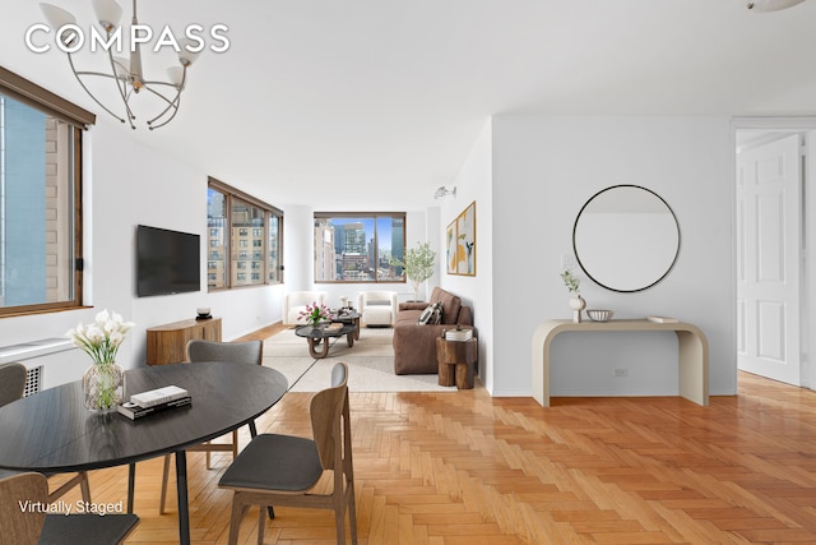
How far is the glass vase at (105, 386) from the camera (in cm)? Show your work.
Edge pixels: (102, 364), (102, 411)
Physical size ≈ 17.3 cm
Size in the image = 411 - 364 = 47 px
Focal length ≈ 400 px
Distance from the camera = focal length · physical size / size in the image = 400 · 17.3 / 47 = 147.2 cm
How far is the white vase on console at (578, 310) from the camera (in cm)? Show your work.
Edge pixels: (576, 294), (581, 322)
Physical size ≈ 25.7 cm
Size in the image = √((581 - 576)² + (322 - 294)²) = 28 px
Distance from the camera = focal length · physical size / size in the image = 400 · 25.7 / 28 = 367.1 cm
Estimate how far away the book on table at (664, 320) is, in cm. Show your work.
Edge pixels: (647, 319), (679, 322)
Physical size ≈ 28.7 cm
Size in the image = √((679 - 647)² + (322 - 319)²) = 32 px
Distance from the camera = focal length · physical size / size in the image = 400 · 28.7 / 32 = 358.8 cm
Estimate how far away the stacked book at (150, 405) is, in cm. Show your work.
Edge pixels: (117, 412), (187, 391)
Physical size ≈ 27.0 cm
Size in the image = √((187 - 117)² + (412 - 391)²) = 73 px
Distance from the camera = focal length · physical size / size in the image = 400 · 27.0 / 73 = 147.9 cm
